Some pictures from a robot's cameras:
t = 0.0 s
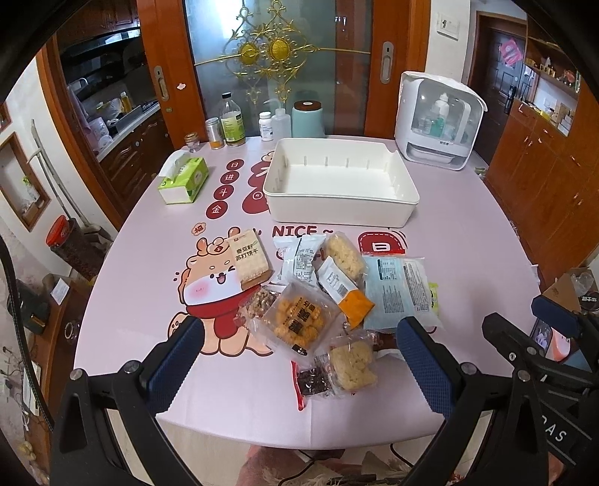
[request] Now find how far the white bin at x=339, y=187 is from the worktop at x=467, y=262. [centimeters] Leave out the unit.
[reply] 36.7
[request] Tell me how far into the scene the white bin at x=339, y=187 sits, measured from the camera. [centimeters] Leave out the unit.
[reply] 56.5
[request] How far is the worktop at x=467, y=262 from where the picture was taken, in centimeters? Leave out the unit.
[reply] 41.5
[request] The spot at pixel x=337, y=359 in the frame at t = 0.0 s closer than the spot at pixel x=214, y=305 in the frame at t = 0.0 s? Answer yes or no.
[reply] yes
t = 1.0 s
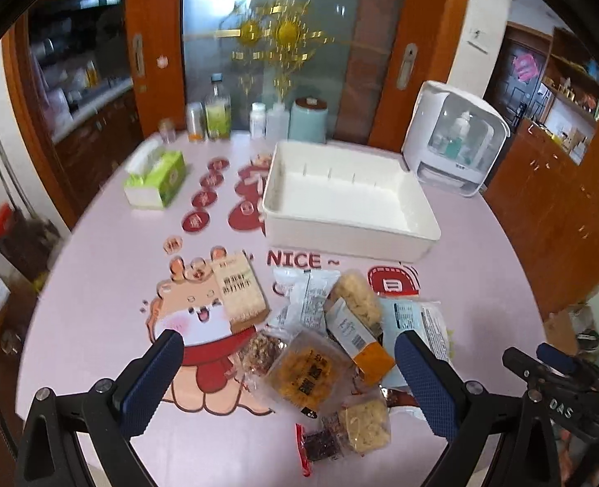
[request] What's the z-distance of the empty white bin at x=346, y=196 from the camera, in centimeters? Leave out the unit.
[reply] 57.1
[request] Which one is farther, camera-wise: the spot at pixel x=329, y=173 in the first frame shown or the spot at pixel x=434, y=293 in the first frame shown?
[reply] spot at pixel x=329, y=173 in the first frame shown
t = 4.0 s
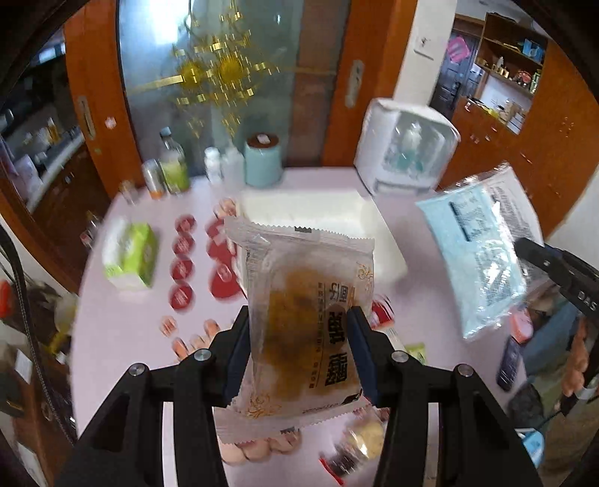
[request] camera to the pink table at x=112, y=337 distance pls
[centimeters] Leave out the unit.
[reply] 34.6
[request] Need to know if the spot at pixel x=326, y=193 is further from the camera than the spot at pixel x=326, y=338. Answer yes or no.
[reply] yes
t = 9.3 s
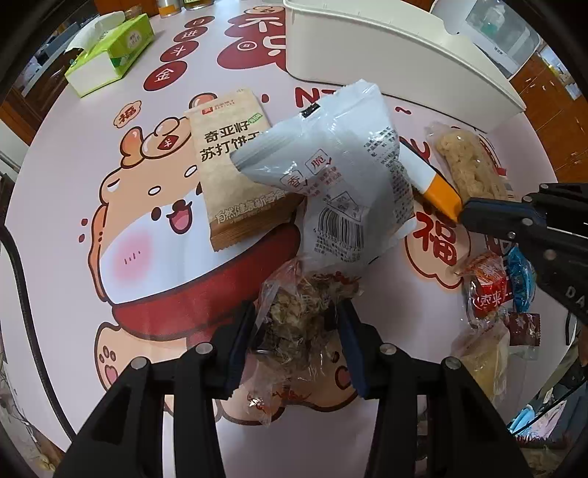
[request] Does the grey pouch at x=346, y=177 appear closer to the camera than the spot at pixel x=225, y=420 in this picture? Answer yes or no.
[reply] yes
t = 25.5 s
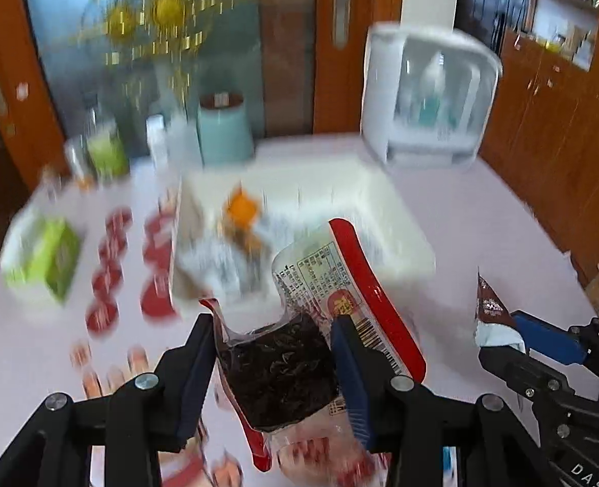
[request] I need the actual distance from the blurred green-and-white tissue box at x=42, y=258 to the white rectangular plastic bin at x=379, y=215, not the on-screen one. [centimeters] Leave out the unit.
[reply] 54.3
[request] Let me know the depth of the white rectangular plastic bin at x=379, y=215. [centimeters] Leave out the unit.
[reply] 50.2
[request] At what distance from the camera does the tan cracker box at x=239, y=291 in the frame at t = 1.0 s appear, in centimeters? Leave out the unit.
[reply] 36.6
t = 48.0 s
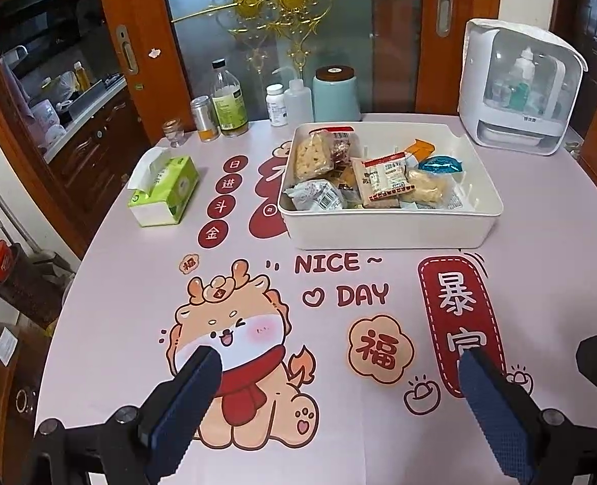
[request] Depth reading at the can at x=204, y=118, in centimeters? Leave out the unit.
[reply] 71.1
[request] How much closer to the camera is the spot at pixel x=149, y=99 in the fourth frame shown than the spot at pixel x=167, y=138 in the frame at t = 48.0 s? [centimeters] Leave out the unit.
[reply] 65.1
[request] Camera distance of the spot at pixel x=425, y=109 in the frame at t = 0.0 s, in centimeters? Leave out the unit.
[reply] 50.3
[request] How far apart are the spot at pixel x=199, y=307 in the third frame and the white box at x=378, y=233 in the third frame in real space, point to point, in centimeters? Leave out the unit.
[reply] 42.3
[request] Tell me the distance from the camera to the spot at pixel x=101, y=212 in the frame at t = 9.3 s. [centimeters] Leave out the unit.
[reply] 13.6
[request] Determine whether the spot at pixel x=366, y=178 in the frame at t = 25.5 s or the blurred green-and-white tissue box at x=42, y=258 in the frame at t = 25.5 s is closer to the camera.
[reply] blurred green-and-white tissue box at x=42, y=258 in the frame at t = 25.5 s
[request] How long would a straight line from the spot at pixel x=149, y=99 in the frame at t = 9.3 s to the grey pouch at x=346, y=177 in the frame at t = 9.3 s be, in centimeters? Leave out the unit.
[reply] 22.8
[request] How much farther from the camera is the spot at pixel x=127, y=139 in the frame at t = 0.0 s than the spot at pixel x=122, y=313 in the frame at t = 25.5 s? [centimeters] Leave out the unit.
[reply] 73.8
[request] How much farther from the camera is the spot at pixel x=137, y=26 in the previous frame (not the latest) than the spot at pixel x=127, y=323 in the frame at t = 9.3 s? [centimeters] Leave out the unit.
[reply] 32.9
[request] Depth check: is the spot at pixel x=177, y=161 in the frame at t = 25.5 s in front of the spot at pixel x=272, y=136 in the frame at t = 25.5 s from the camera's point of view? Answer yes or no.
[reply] yes
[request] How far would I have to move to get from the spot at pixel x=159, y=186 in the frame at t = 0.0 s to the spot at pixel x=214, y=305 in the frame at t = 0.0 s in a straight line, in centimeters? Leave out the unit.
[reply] 37.3
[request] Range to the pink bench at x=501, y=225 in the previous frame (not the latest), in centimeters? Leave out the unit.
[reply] 55.4
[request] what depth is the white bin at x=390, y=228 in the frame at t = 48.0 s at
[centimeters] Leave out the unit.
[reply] 41.2
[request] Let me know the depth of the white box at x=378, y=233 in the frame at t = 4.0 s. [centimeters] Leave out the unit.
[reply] 51.0
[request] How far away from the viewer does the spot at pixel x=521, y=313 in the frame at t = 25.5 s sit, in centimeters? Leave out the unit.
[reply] 15.7
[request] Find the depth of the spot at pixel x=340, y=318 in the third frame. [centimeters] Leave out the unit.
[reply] 11.6
